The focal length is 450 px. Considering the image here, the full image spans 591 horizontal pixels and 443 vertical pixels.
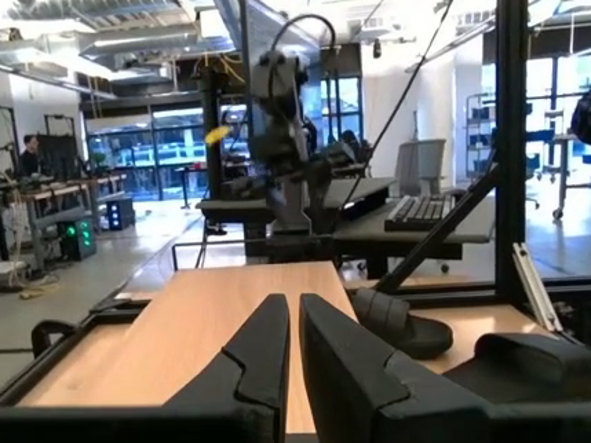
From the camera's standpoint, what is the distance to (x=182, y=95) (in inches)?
194.47

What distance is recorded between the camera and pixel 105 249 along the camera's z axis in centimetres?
433.8

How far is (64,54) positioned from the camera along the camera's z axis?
4365mm

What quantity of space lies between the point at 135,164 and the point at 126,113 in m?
0.593

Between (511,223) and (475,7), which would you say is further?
(475,7)

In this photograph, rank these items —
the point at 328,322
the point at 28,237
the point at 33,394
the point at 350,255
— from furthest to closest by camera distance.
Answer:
the point at 28,237, the point at 350,255, the point at 33,394, the point at 328,322

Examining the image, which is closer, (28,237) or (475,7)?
(28,237)

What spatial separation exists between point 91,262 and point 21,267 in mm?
700

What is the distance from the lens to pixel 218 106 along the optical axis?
1.269m

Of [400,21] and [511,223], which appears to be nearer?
[511,223]

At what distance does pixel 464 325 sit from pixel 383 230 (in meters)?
0.395

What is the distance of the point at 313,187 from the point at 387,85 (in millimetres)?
4642

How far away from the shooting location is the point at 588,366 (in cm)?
48.5

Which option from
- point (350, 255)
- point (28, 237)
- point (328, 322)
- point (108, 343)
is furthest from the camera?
point (28, 237)

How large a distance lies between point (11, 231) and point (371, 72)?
387.1 cm

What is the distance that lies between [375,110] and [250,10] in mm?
4069

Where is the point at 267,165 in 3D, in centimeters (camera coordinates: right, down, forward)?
(-4.1, -7.9, 63.3)

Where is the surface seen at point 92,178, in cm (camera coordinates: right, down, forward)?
(-212.0, -45.5, 446.6)

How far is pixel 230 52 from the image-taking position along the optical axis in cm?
481.9

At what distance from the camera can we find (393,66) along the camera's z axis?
495.2cm

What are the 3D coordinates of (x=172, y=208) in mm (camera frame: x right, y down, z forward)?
(-1421, -151, 5032)

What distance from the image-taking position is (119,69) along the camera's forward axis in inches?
191.54

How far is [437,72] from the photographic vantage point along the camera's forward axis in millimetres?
4897
